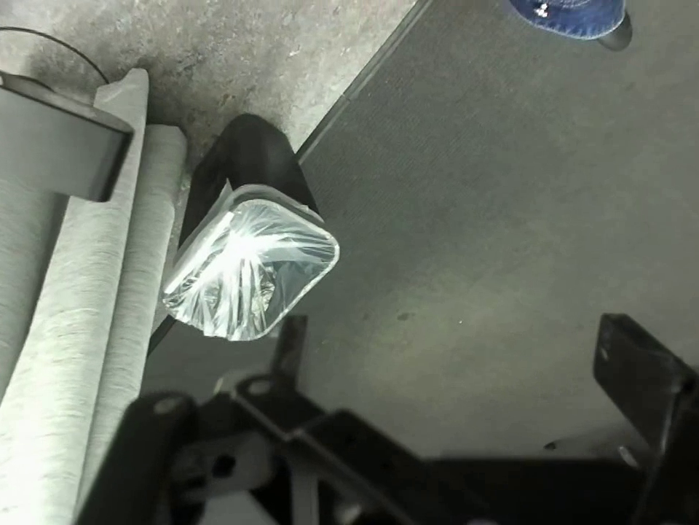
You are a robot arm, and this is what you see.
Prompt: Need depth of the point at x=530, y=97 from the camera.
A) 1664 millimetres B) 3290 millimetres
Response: A)

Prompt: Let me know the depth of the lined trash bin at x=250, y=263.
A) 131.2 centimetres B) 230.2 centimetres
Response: A)

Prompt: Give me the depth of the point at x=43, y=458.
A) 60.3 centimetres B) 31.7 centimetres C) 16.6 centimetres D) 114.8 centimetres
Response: A)

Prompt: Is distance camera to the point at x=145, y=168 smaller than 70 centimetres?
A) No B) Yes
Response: A)

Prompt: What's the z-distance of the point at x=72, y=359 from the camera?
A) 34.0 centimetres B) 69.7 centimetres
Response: B)

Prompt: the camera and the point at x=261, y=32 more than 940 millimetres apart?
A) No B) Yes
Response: B)

